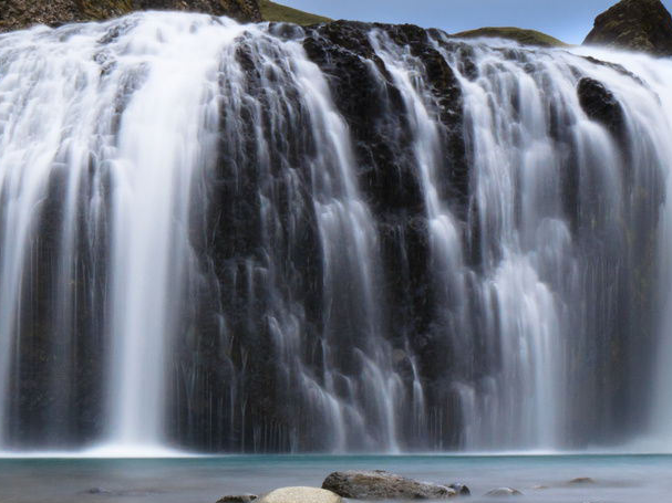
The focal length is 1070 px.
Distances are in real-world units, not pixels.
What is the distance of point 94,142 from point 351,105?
15.7ft

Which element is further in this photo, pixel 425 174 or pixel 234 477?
pixel 425 174

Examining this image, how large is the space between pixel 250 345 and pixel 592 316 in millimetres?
6483

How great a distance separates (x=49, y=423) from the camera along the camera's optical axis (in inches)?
684

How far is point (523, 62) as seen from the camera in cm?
2191

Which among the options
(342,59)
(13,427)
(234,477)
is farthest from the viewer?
(342,59)

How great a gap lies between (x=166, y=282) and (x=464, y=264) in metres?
5.34

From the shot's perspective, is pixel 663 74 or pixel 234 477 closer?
pixel 234 477

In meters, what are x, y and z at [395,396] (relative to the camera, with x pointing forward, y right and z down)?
(18.45, 1.01, 2.50)

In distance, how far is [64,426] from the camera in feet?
57.0

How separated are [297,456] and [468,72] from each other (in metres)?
8.61

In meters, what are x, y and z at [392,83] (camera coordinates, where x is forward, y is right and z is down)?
(20.60, 1.04, -3.17)

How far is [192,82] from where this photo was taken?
20.2m

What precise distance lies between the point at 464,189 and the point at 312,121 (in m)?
3.05

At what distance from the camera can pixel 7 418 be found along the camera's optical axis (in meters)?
17.4

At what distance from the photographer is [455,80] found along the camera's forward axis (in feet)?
68.8

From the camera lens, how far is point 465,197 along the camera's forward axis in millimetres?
19832

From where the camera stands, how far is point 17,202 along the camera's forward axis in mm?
18304

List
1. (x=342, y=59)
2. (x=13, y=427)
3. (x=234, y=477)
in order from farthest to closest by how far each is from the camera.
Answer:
(x=342, y=59)
(x=13, y=427)
(x=234, y=477)

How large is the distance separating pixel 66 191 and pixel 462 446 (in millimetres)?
8091

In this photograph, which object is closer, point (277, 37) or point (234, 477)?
point (234, 477)

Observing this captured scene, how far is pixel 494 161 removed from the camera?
20.2m

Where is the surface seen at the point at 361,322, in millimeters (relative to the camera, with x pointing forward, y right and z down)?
(18586, 418, 1234)
